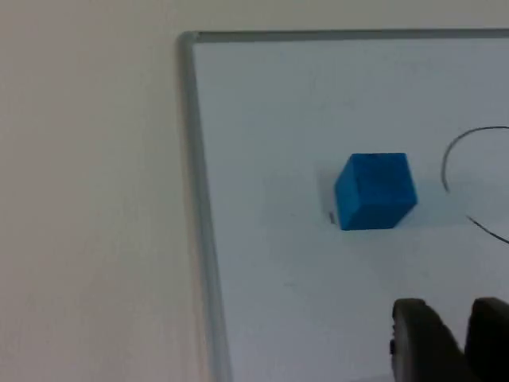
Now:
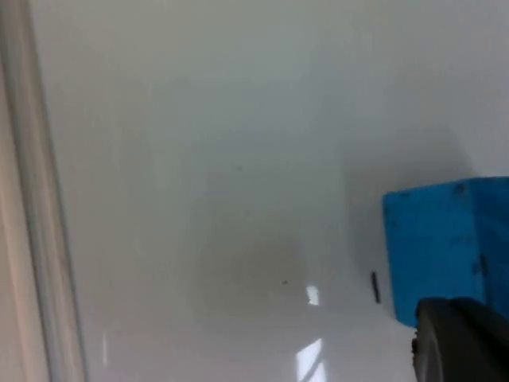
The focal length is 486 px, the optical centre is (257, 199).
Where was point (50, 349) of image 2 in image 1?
[202, 229]
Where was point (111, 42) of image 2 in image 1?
[220, 132]
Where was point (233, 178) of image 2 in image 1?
[269, 175]
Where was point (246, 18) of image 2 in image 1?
[270, 123]
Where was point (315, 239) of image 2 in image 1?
[304, 197]
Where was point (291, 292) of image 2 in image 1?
[296, 216]
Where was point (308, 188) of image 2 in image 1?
[300, 179]
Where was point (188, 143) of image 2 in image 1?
[250, 164]
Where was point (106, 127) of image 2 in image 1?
[219, 158]
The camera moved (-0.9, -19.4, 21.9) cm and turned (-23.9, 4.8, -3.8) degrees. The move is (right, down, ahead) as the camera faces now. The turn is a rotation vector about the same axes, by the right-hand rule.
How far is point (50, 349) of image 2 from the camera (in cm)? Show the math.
Same point in image 1: (202, 229)
Lens distortion: small
Without the rotation = (202, 229) rotated by (23.9, -4.8, 3.8) degrees = (160, 12)
Disparity in y = 12 - 349 = -337 px
Pixels from centre = 12 - 199 = -187 px
Depth = (focal length · move down - pixels from centre · move ahead) / disparity = (486 · (-19.4) - (-187) · 21.9) / (-337) = (-9428.4 - (-4095.3)) / (-337) = -5333.1 / (-337) = 15.8 cm
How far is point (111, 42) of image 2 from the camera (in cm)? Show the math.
Same point in image 1: (220, 132)
Lens distortion: small
Without the rotation = (220, 132) rotated by (23.9, -4.8, 3.8) degrees = (181, -108)
Disparity in y = -108 - 42 = -150 px
Pixels from centre = -108 - 199 = -307 px
Depth = (focal length · move down - pixels from centre · move ahead) / disparity = (486 · (-19.4) - (-307) · 21.9) / (-150) = (-9428.4 - (-6723.3)) / (-150) = -2705.1 / (-150) = 18.0 cm
